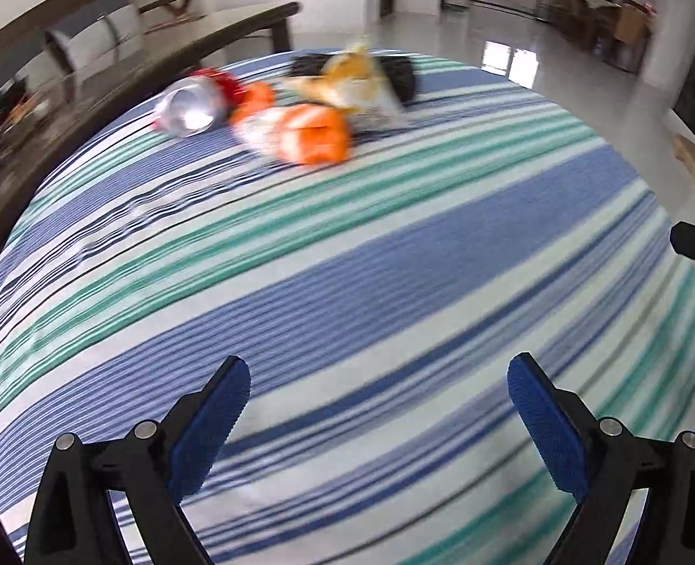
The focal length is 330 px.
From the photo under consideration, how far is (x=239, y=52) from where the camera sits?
2.820ft

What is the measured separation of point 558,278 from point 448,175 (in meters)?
0.10

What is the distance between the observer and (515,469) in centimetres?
10.8

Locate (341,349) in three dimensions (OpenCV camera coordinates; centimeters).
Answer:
(-0.3, 3.0, 14.8)

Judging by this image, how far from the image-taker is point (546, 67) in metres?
1.73

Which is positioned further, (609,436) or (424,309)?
(424,309)

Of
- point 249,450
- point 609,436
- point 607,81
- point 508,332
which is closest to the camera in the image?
point 609,436

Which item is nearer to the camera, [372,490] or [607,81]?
[372,490]

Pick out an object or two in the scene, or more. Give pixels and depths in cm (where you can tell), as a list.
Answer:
- dark wooden bench (126, 65)
- striped tablecloth (380, 254): 17.8 cm
- orange wrapper (310, 133): 20.7 cm

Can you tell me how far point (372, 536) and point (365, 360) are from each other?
0.252 feet

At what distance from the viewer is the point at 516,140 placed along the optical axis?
24.9cm

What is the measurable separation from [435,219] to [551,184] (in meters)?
0.11

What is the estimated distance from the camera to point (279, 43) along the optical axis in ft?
2.33

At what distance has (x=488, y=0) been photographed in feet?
10.82

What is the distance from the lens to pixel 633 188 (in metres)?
0.21

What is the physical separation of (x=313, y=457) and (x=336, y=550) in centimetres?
4.1

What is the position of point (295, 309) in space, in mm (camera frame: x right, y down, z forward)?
(-26, 13, 162)

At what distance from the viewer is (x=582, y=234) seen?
0.18 meters
